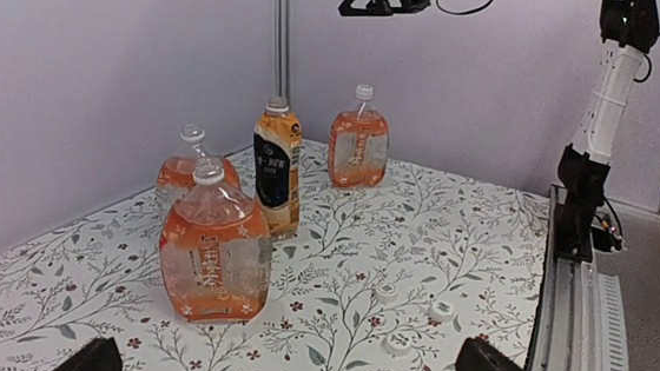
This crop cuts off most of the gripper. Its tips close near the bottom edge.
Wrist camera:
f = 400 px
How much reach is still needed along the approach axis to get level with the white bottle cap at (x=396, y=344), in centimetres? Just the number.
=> 20.7
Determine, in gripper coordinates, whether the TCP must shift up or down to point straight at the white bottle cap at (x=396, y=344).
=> down
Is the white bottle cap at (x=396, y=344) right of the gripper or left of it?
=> right
